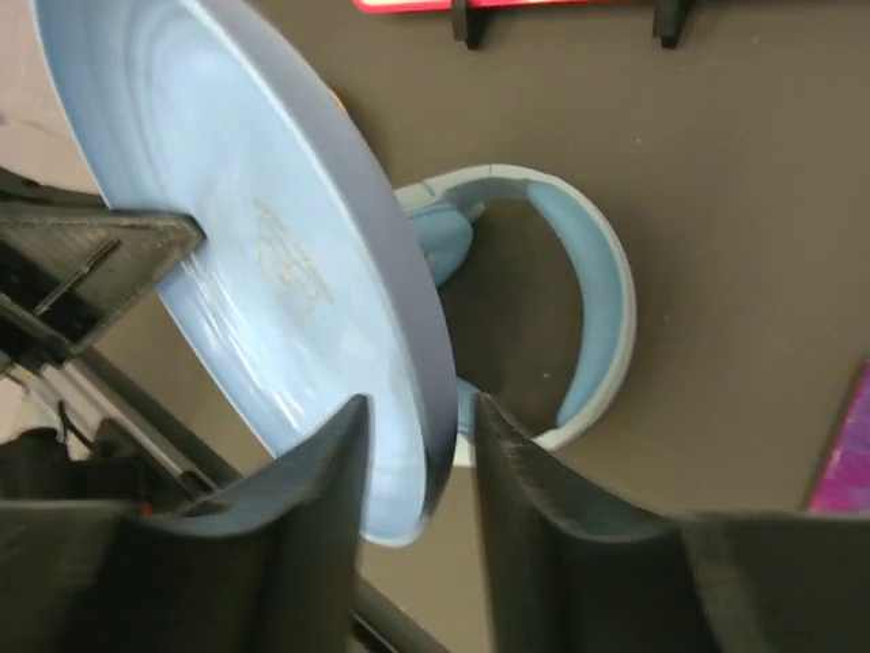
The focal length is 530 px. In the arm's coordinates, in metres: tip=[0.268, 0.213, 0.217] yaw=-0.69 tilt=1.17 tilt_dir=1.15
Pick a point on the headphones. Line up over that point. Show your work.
Headphones: pixel (442, 204)
Spot straight below the gripper: (583, 426)
Gap right in the image ≈ -0.073 m
Gap up in the image ≈ 0.136 m
Image right, in the arm's axes = (cos(yaw), sin(yaw)) = (cos(-0.69), sin(-0.69)) = (0.771, -0.637)
Image up, in the arm's axes = (-sin(yaw), cos(yaw)) = (0.637, 0.771)
Move = gap right × image right + gap up × image up = -0.073 × (0.771, -0.637) + 0.136 × (0.637, 0.771) = (0.030, 0.151) m
Target = tip + move = (0.268, 0.213) + (0.030, 0.151) = (0.298, 0.364) m
Length of the move = √(0.030² + 0.151²) = 0.154 m
Lined up before the move (within 0.02 m)? 0.154 ≥ 0.02, so no
